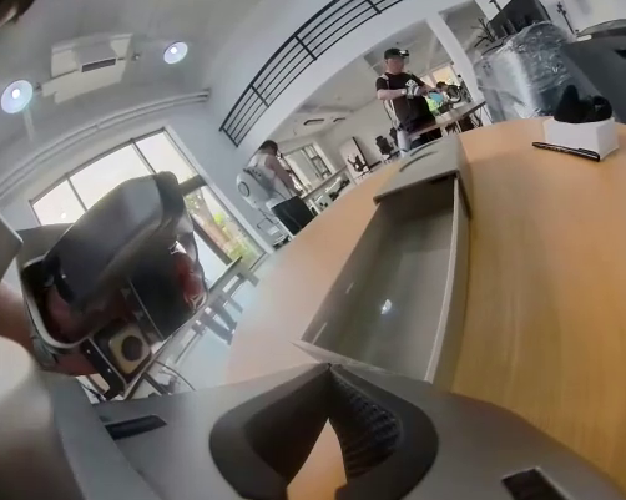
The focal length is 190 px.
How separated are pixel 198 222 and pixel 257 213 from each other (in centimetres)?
163.5

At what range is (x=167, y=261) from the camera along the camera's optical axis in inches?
4.71

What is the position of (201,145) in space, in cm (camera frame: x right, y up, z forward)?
(-318.7, 298.5, 467.2)

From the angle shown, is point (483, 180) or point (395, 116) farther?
point (395, 116)

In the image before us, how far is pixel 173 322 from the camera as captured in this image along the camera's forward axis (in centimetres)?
13.1

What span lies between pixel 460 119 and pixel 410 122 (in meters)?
0.760

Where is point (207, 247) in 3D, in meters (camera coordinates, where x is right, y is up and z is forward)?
(-2.684, 0.094, 4.527)

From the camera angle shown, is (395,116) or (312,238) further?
(395,116)

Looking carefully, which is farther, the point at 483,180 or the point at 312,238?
the point at 312,238

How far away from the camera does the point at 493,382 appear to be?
0.233 ft

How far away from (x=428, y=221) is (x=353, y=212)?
303 millimetres

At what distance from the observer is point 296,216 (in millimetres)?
2505

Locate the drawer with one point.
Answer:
(400, 281)

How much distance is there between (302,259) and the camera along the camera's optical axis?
51.4 centimetres

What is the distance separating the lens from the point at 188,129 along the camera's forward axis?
446.9cm

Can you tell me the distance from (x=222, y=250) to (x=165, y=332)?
5.183 meters

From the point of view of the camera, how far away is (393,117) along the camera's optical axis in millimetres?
1876

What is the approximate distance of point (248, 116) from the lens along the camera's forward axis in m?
4.678
